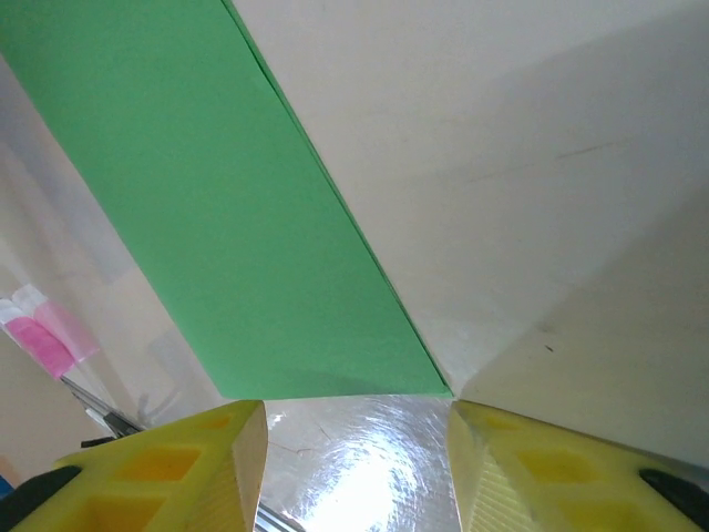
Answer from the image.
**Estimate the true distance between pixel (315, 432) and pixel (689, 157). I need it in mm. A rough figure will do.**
129 mm

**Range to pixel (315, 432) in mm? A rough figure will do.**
144 mm

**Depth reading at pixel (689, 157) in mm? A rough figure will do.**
44 mm

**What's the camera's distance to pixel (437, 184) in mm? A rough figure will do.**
64 mm

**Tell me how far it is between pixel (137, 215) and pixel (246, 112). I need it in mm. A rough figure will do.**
74 mm

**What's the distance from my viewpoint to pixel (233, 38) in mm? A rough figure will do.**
73 mm

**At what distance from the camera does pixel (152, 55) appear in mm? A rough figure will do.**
89 mm

